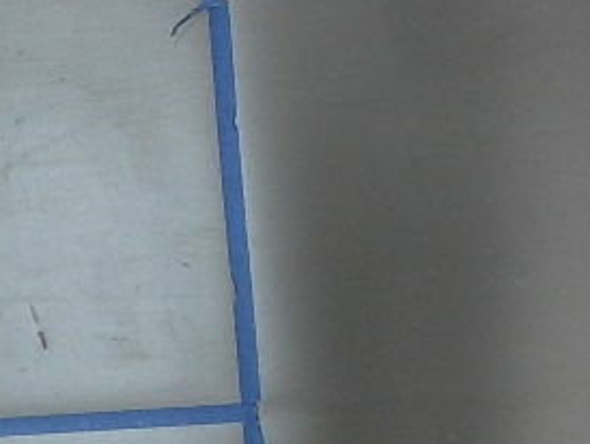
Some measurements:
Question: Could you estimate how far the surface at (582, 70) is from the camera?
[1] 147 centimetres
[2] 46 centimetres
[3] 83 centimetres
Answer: [2]

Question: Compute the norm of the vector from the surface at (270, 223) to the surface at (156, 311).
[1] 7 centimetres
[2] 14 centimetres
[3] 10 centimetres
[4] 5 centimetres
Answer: [1]

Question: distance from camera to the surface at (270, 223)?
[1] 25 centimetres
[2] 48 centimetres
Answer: [2]

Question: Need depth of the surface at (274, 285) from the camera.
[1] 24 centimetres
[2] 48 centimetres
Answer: [2]

